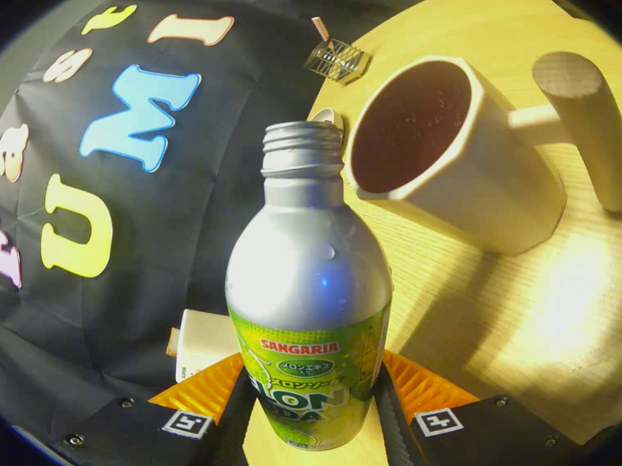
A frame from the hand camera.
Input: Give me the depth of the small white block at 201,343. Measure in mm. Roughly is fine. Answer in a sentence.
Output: The camera depth at the small white block at 201,343 is 426 millimetres.
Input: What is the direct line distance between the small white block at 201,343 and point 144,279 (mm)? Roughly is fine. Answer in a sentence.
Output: The small white block at 201,343 and point 144,279 are 362 millimetres apart.
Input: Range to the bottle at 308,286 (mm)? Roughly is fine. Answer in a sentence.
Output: The bottle at 308,286 sits 77 millimetres from the camera.
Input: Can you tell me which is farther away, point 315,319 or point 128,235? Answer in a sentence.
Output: Of the pair point 315,319 and point 128,235, the one farther out is point 128,235.
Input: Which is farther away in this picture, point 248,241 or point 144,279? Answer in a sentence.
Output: Comparing point 144,279 and point 248,241, the more distant object is point 144,279.
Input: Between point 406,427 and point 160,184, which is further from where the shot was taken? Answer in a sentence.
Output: Depth comparison of point 160,184 and point 406,427: the farther is point 160,184.
